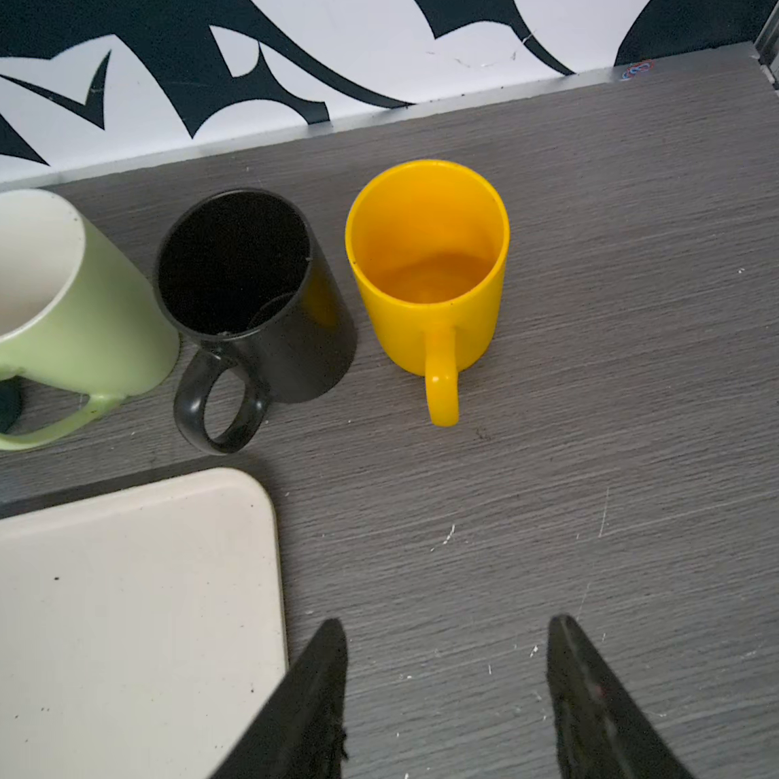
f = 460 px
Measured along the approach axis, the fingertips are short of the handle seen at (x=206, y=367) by 5.6 inches.
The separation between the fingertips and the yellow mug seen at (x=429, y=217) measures 8.6 inches.
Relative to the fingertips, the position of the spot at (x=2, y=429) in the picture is higher.
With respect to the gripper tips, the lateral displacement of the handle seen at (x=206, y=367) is 4.5 inches left.
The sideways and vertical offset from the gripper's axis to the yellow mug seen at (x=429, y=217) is 0.3 inches left and 1.8 inches up.
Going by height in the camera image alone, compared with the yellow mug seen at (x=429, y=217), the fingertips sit lower.
